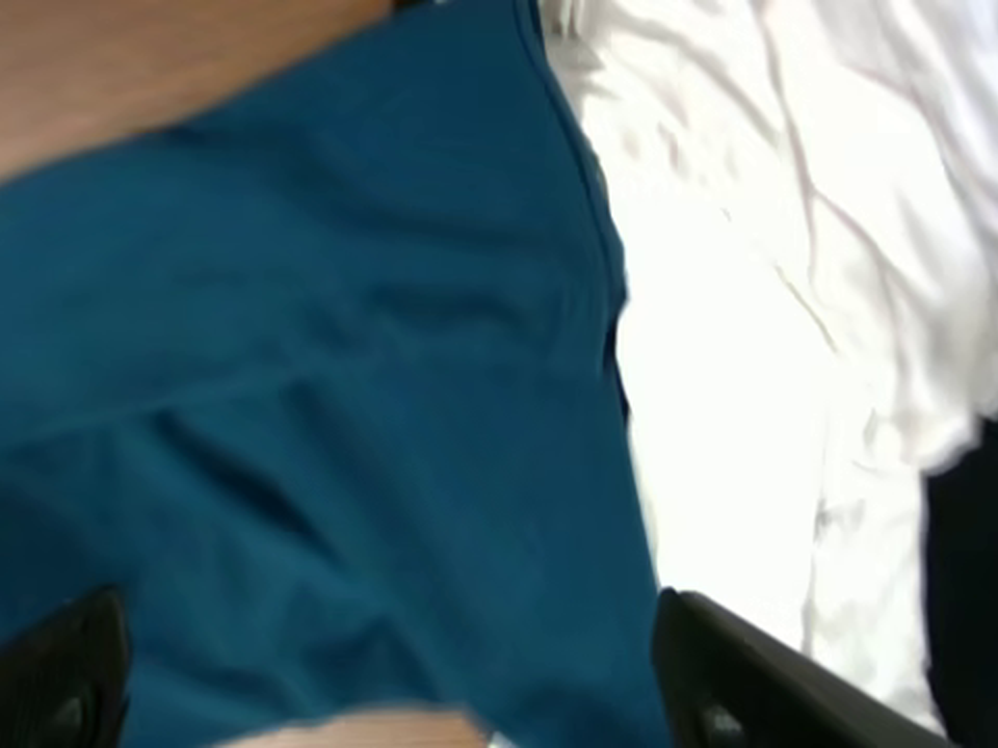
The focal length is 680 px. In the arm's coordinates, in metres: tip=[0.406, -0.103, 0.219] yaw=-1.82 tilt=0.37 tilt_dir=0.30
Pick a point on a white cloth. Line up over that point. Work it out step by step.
White cloth: at (766, 271)
Where the gripper would land: (501, 396)
Offset right in the picture ≈ 0.102 m
Offset up in the picture ≈ 0.056 m
Picture right, in the arm's axes = (cos(yaw), sin(yaw)) = (cos(-1.82), sin(-1.82)) = (-0.247, -0.969)
Picture up, in the arm's axes = (-sin(yaw), cos(yaw)) = (0.969, -0.247)
Move = offset right × picture right + offset up × picture up = 0.102 × (-0.247, -0.969) + 0.056 × (0.969, -0.247) = (0.029, -0.113) m
New position = tip + move = (0.406, -0.103) + (0.029, -0.113) = (0.435, -0.216) m
Distance to move = √(0.029² + (-0.113)²) = 0.117 m
Lined up before the move (within 0.02 m)? 0.117 ≥ 0.02, so no
